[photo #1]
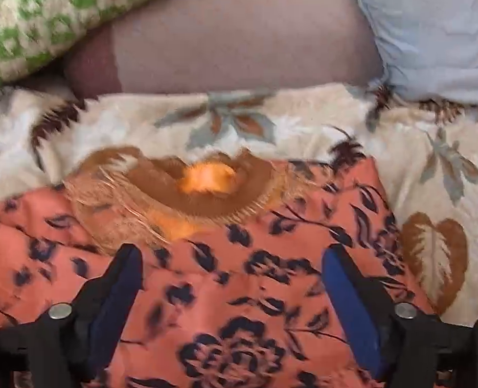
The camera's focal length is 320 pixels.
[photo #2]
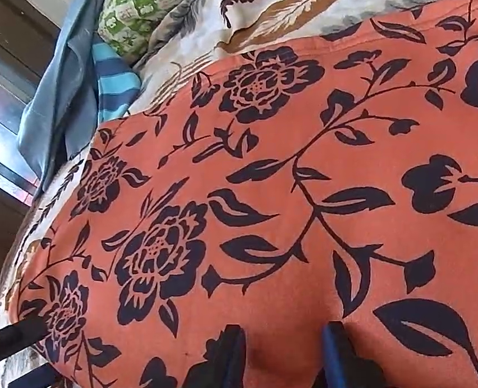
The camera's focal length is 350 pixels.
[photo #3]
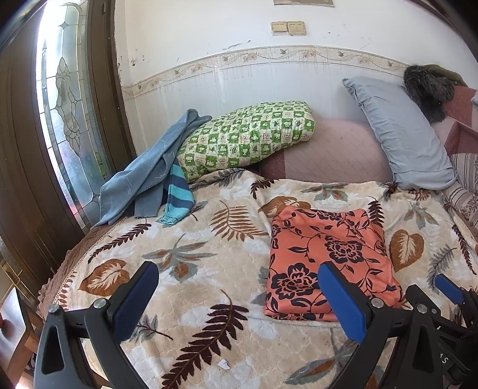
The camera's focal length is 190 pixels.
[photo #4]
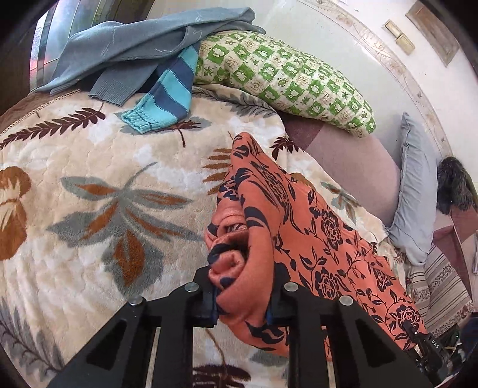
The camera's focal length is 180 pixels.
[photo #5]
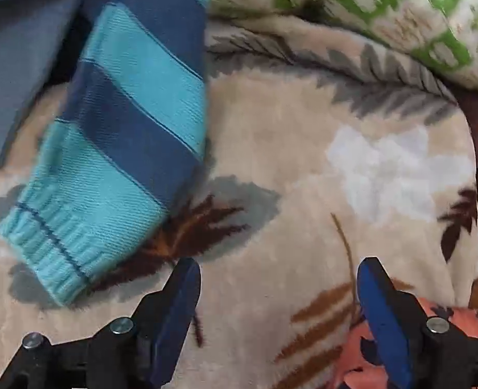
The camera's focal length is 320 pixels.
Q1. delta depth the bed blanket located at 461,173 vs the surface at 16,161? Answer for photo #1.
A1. Roughly 56mm farther from the camera.

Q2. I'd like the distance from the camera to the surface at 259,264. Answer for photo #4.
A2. Estimated at 79mm.

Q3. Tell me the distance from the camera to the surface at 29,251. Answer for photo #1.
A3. Depth: 216mm.

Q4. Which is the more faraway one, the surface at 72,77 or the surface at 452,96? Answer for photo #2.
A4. The surface at 72,77 is further away.

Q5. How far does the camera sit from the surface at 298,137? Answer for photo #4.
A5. It's 487mm away.

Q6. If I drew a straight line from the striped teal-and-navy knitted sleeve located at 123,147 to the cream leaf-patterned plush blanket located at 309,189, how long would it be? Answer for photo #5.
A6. roughly 114mm

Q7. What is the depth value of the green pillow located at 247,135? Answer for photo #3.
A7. Depth: 625mm.

